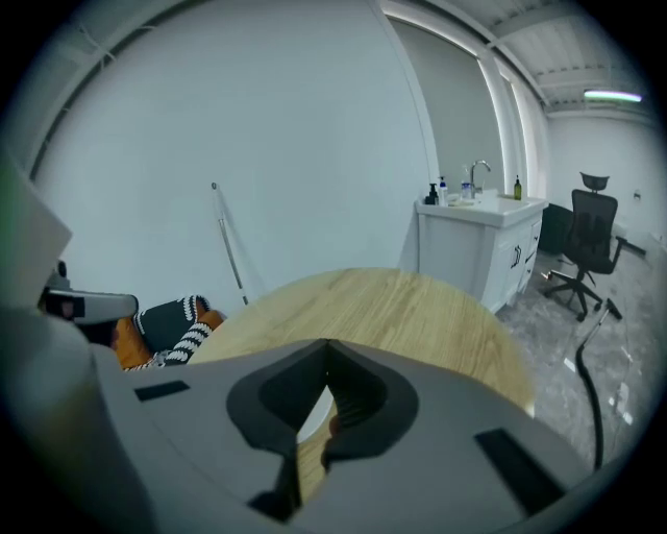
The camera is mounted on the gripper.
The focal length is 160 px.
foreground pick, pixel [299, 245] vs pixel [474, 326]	Pixel [474, 326]
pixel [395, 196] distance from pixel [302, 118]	61 cm
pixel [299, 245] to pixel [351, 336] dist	60 cm
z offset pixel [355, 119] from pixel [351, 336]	36 cm
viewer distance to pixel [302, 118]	57 cm
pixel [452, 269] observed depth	70 cm
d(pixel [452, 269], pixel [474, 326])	66 cm
